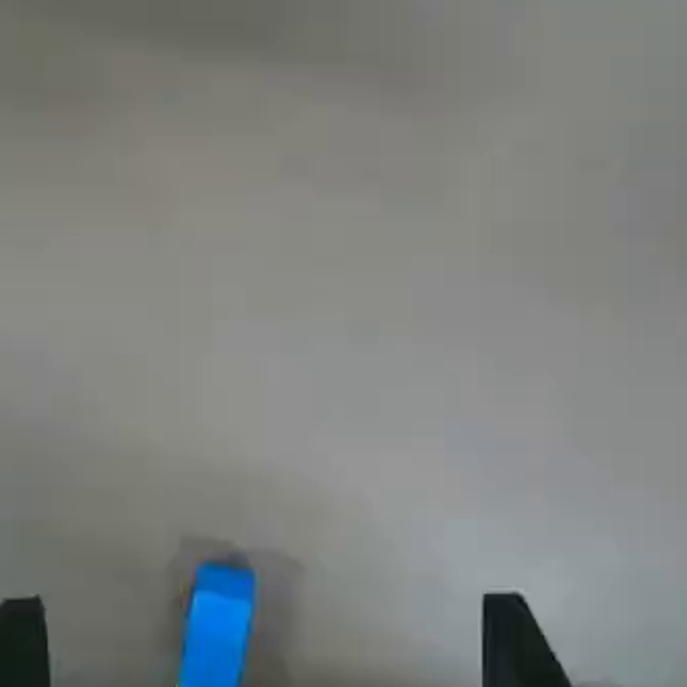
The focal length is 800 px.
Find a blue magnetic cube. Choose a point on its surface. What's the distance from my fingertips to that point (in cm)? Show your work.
Where the fingertips would meet: at (271, 605), depth ≈ 15.6 cm
Blue magnetic cube: at (222, 590), depth ≈ 25.5 cm
Ahead = object depth - fingertip depth = 25.5 - 15.6 = 9.9 cm
Right of the fingertips ≈ -2.1 cm
Down from the fingertips ≈ 3.0 cm
Straight-line distance = √(ahead² + right² + down²) = √(9.9² + (-2.1)² + 3.0²) = 10.6 cm
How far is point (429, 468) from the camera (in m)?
0.274
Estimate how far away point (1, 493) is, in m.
0.274
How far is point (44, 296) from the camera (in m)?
0.261
